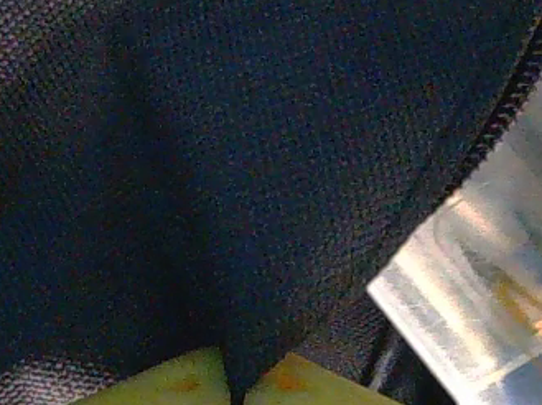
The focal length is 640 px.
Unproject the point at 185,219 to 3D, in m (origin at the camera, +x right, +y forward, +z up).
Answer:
(-0.012, 0.089, -0.002)

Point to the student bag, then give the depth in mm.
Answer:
(114, 53), 88 mm

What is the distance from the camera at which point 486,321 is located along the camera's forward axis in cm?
11.7

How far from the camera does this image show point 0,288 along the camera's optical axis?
0.093 meters

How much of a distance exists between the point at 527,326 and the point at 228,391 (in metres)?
0.063

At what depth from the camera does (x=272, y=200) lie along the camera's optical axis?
8.1 cm

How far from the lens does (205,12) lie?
0.085 m

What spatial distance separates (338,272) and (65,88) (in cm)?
4.6

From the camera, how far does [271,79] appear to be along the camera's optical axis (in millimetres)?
82

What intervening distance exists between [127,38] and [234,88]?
0.058ft

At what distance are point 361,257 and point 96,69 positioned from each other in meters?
0.045

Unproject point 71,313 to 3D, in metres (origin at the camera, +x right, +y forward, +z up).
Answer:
(-0.030, 0.095, -0.017)

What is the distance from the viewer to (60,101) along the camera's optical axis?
0.089m

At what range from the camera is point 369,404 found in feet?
0.249

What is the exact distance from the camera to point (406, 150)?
8.1 cm
